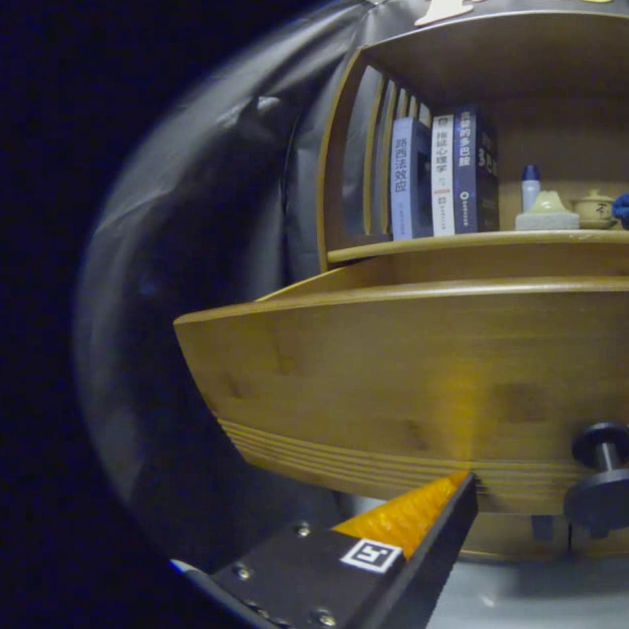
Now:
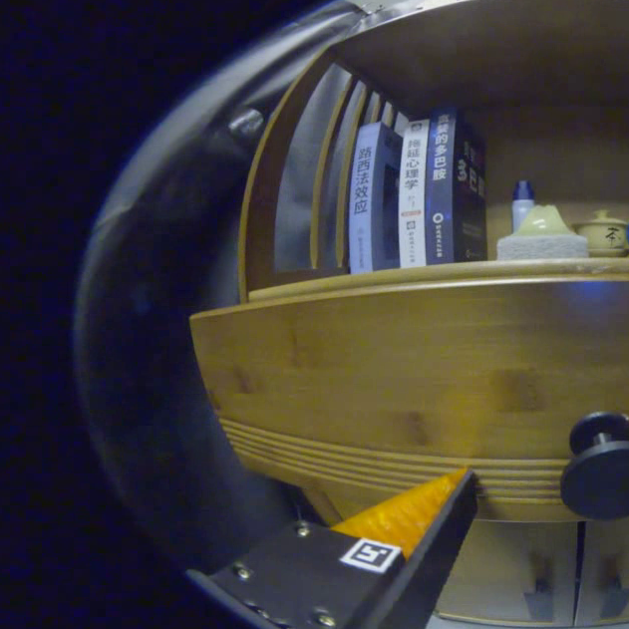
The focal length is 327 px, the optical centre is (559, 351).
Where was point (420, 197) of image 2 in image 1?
[449, 179]
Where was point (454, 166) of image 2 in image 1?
[475, 155]
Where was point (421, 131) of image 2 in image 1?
[446, 124]
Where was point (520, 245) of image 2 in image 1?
[531, 220]
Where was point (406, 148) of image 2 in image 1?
[435, 138]
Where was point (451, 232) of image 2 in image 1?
[474, 207]
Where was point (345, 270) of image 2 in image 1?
[389, 237]
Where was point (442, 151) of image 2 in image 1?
[465, 142]
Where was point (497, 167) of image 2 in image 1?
[509, 151]
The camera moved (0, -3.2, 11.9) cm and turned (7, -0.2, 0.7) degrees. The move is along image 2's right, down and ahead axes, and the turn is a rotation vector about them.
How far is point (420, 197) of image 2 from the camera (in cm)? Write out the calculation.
Match in image 1: (449, 179)
Lens distortion: too large to triangulate
Depth ~ 32.9 cm
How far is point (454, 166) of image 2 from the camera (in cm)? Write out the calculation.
Match in image 1: (475, 155)
Lens distortion: too large to triangulate
Depth ~ 32.3 cm
